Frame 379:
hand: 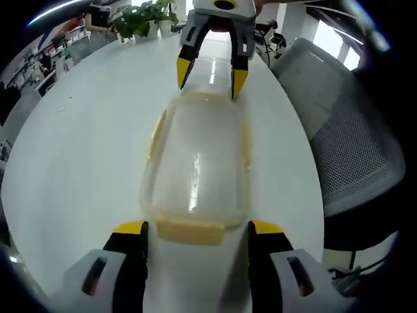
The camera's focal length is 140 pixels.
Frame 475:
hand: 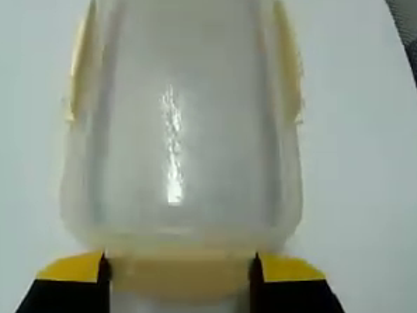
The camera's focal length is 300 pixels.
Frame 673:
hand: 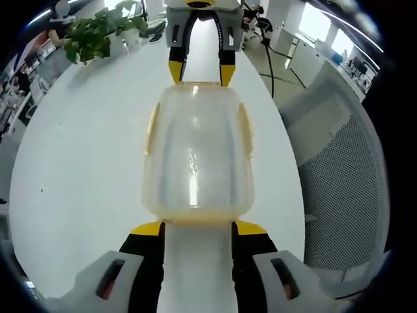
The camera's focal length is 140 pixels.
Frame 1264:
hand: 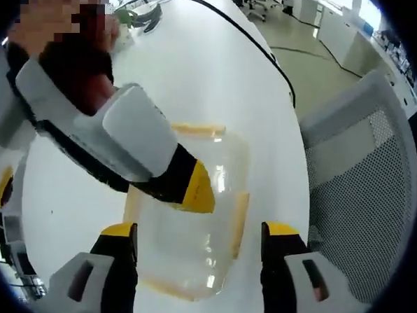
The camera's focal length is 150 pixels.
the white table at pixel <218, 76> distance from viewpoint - 10.6 inches
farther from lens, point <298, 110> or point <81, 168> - Point <298, 110>
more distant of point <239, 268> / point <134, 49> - Point <134, 49>
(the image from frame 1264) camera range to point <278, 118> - 8.9 inches
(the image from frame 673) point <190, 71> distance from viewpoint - 12.6 inches
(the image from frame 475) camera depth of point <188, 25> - 6.2 inches
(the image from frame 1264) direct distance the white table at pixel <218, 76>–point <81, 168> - 14.2 inches
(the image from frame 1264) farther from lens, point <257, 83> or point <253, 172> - Point <257, 83>
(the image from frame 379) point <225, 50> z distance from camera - 15.4 inches
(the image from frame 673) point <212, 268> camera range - 5.7 inches
